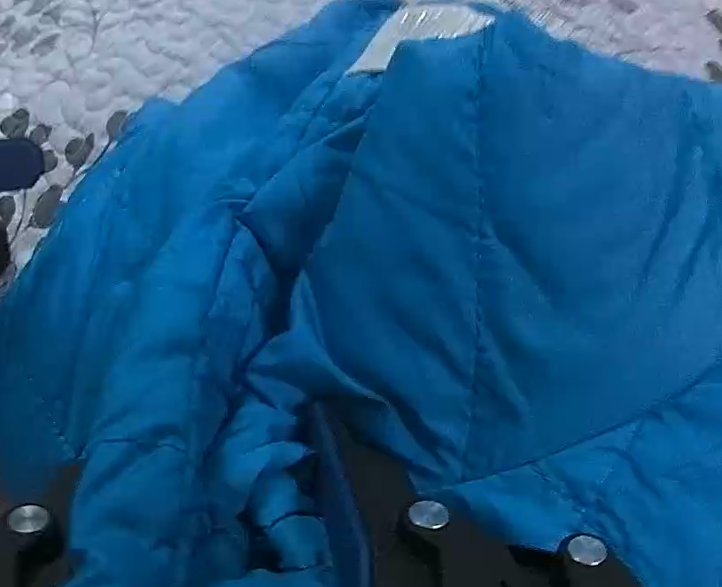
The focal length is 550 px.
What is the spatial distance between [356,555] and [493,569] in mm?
22

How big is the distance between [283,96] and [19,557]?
164mm

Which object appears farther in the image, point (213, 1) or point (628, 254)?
point (213, 1)

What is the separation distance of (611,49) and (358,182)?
23.8 centimetres

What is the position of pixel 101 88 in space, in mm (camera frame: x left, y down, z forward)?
(146, -121, 274)

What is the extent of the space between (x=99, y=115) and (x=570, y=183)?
247 millimetres

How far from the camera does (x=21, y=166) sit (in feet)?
0.481

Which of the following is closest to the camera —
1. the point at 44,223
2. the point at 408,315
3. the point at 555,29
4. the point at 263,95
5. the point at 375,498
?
the point at 375,498

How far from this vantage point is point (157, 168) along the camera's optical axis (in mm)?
170

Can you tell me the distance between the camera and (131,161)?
0.176 m

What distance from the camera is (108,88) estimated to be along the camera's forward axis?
274 millimetres

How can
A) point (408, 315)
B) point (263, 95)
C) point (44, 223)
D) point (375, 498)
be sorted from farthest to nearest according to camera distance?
point (44, 223) → point (263, 95) → point (408, 315) → point (375, 498)

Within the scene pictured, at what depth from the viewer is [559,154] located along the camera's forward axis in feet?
0.469

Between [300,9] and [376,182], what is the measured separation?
0.690 feet

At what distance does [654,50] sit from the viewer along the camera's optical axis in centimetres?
28.0

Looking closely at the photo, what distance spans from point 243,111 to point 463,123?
0.080 meters

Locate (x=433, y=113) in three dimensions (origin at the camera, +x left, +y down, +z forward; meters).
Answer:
(-0.021, -0.047, 0.141)

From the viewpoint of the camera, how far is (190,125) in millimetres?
175

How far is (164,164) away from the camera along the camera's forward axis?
0.170 metres

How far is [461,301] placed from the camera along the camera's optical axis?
0.438 feet

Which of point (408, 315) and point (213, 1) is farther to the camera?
point (213, 1)

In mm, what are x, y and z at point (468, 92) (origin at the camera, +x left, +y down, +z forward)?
(-31, -53, 140)

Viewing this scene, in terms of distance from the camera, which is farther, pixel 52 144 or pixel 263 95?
pixel 52 144
